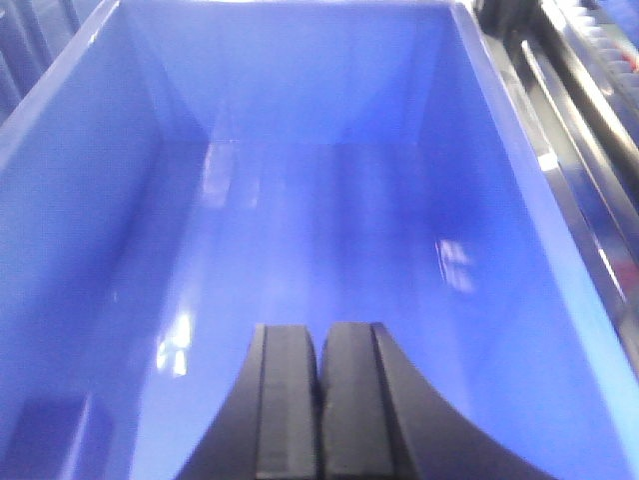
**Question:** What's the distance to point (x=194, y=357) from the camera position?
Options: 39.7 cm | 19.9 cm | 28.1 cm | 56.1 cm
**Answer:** 39.7 cm

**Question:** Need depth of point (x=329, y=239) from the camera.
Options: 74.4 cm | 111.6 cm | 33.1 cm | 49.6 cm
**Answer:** 49.6 cm

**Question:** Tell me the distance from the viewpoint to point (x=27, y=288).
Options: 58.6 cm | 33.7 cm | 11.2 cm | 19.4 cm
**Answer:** 33.7 cm

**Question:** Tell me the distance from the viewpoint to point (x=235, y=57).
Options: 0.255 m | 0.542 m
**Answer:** 0.542 m

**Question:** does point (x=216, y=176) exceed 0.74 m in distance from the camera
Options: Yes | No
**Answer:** No

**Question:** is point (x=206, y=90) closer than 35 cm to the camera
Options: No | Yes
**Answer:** No

